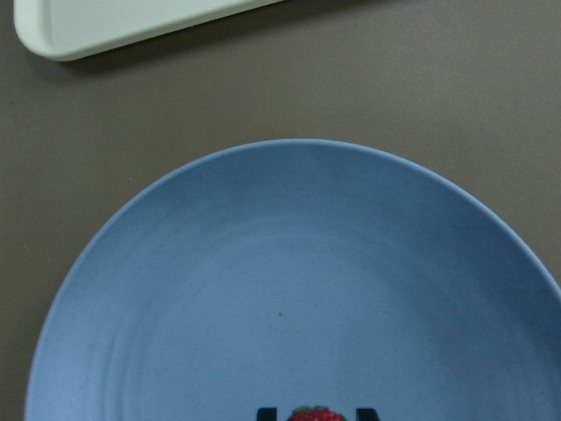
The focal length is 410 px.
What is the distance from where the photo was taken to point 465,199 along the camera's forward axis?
165 mm

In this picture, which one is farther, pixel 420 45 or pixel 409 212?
pixel 420 45

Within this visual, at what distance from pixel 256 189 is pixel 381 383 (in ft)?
0.328

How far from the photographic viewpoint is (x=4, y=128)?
239 mm

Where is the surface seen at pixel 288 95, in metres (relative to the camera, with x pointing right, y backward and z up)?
(0.004, -0.210, 0.059)

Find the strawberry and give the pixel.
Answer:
(314,414)

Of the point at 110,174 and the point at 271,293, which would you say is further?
the point at 110,174

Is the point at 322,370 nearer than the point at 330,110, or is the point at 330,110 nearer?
the point at 322,370

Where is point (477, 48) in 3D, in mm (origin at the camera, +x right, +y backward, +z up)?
(95, -197, 78)

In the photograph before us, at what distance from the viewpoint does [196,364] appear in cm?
18.5

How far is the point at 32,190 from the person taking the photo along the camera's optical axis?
22.7 cm

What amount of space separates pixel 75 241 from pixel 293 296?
0.396ft

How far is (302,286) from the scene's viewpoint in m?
0.186

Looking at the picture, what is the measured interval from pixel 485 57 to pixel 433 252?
0.100 metres

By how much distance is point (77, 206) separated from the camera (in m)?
0.220

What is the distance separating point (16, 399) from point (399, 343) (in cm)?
19.2

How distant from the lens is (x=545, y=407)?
0.152 m

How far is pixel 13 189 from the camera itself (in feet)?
0.752
